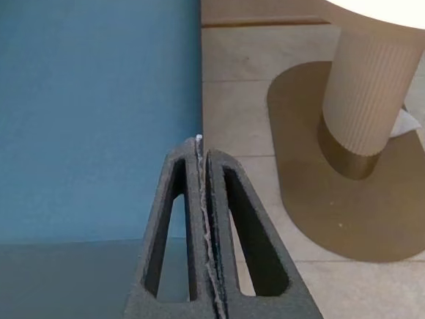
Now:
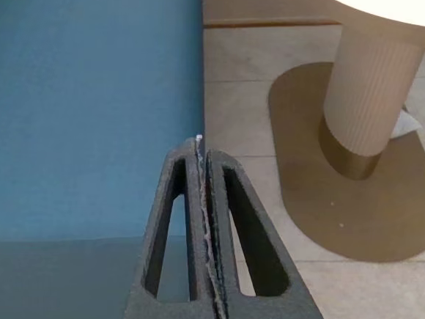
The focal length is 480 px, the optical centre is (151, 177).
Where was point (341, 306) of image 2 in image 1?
[341, 307]
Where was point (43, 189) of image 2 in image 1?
[41, 191]
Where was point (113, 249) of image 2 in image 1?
[111, 251]
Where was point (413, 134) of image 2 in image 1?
[412, 133]
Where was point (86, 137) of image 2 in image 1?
[83, 139]
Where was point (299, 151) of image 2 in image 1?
[298, 151]
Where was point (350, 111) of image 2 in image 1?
[349, 111]
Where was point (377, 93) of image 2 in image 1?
[376, 93]
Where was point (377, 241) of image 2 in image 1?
[377, 241]
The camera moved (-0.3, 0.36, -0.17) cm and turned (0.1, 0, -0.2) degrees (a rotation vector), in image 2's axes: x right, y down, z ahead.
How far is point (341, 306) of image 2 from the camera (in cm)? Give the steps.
Match in image 1: (341, 307)
Lens distortion: small
With the camera's turn undone = (341, 307) rotated by (-0.1, 0, 0.2) degrees = (341, 309)
Disparity in y = 309 - 306 = 3 px, too small to triangulate
Depth by eye ≈ 96.9 cm
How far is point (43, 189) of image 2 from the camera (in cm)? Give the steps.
Match in image 1: (41, 191)
Lens distortion: small
With the camera's turn undone = (41, 191) rotated by (-0.1, 0, 0.2) degrees = (41, 191)
Disparity in x = 41 - 43 = -2 px, too small to triangulate
Depth by eye ≈ 67.0 cm
